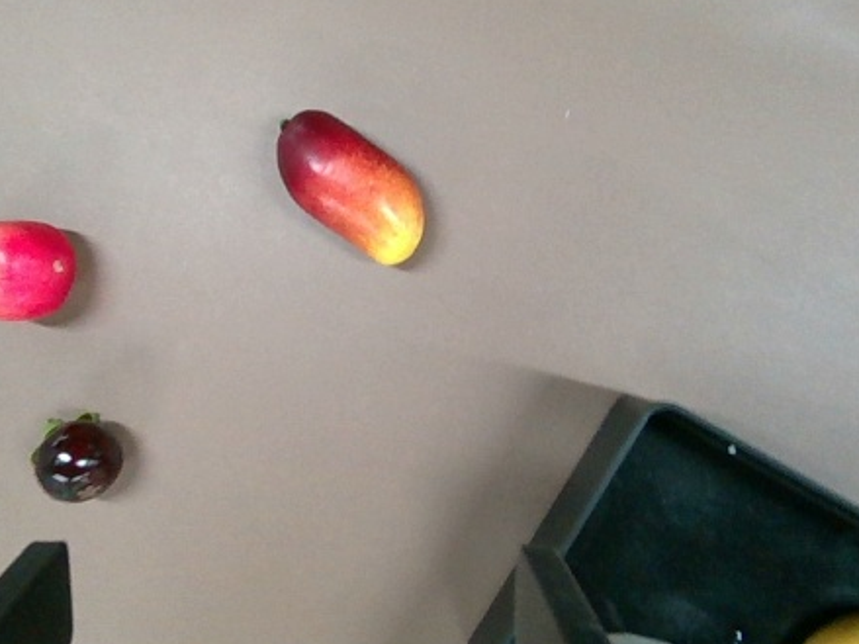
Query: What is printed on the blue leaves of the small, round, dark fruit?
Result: The leaves on that fruit are green, not blue, and no print is visible on them.
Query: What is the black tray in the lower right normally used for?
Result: Holding or carrying items
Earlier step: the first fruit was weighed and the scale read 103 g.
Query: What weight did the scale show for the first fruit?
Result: 103 g
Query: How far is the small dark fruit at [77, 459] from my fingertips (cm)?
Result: Estimated at 41.4cm.
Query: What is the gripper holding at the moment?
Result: Nothing
